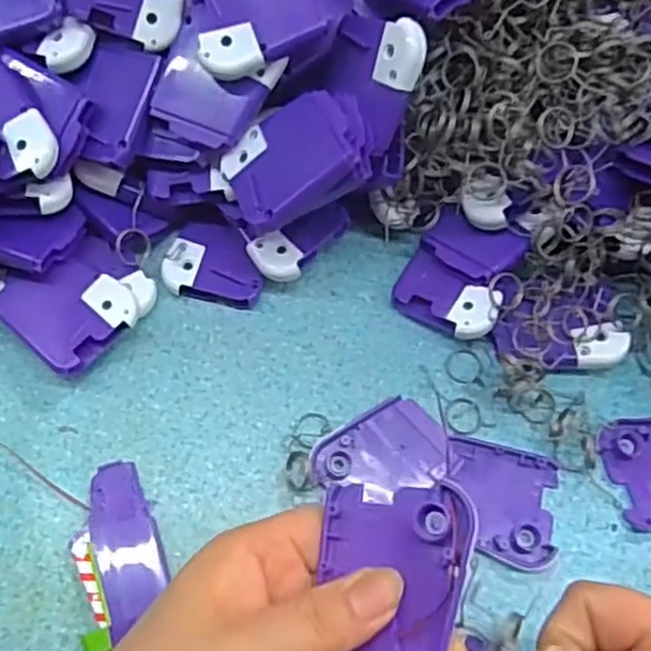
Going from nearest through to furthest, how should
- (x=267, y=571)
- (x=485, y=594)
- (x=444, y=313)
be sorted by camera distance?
(x=267, y=571) → (x=485, y=594) → (x=444, y=313)

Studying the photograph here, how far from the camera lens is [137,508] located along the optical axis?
0.342 meters

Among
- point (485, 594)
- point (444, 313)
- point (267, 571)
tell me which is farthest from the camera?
point (444, 313)

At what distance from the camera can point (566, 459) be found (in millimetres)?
367

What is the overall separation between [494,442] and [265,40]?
21.4cm

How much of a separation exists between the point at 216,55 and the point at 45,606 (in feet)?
0.835

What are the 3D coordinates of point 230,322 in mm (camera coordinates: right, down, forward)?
(-49, -1, 388)

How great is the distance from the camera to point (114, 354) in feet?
1.233

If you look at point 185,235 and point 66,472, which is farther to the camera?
point 185,235

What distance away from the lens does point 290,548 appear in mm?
257

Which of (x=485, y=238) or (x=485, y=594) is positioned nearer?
(x=485, y=594)

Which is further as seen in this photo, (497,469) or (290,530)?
(497,469)

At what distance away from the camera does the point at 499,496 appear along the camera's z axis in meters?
0.356

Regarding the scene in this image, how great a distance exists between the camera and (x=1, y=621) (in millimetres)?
320

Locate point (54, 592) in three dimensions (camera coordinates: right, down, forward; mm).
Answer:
(-121, 119, 328)

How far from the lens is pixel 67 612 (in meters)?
0.326

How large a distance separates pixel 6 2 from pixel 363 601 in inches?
11.99

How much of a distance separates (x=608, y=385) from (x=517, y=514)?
84 mm

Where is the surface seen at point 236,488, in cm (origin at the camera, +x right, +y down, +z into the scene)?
(-4.3, 7.7, 35.3)

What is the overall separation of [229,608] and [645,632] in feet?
0.446

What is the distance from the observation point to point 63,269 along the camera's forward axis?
366mm

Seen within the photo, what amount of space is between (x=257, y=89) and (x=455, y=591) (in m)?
0.233

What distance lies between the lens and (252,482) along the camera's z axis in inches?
13.99
